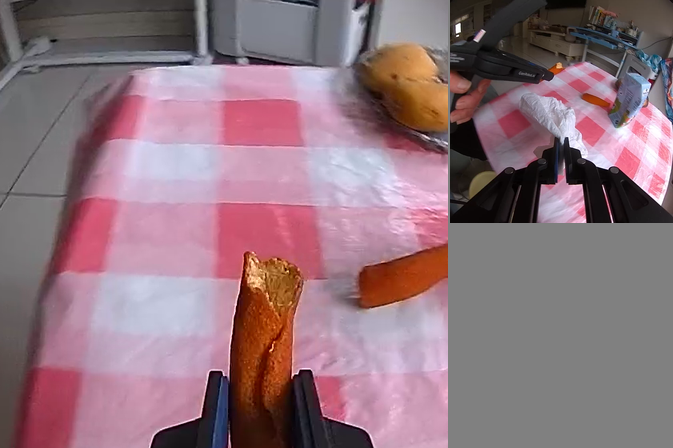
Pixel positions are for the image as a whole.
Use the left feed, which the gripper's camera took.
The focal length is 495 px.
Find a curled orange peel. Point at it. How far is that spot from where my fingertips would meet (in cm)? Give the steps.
Where the fingertips would meet: pixel (251, 391), depth ≈ 13.1 cm
Curled orange peel: pixel (262, 351), depth ≈ 11.8 cm
Ahead = object depth - fingertip depth = 11.8 - 13.1 = -1.3 cm
Right of the fingertips ≈ 0.3 cm
Down from the fingertips ≈ -1.3 cm
Straight-line distance = √(ahead² + right² + down²) = √((-1.3)² + 0.3² + (-1.3)²) = 1.9 cm
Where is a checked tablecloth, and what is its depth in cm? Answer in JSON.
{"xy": [337, 189], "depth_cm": 28.7}
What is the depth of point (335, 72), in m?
0.379
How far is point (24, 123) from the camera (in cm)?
109.1
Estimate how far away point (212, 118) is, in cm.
32.9
